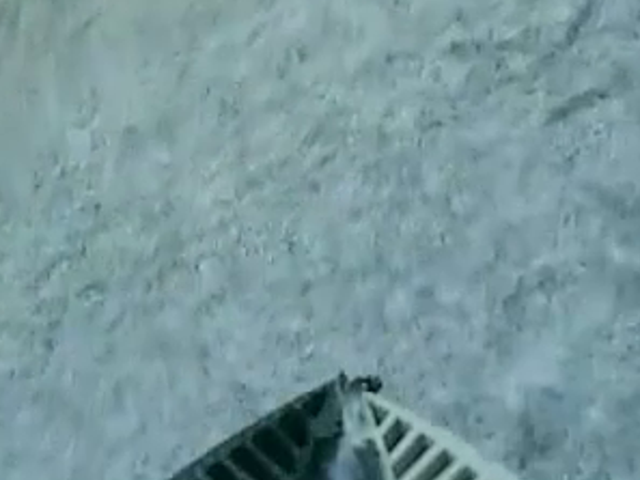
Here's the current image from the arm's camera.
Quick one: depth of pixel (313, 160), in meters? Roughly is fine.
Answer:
0.21
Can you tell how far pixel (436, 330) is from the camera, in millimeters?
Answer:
180
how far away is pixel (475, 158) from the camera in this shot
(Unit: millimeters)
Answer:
191
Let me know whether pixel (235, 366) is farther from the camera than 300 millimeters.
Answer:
nope
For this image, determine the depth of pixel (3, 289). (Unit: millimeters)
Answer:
237
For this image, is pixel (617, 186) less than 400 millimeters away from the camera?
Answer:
yep
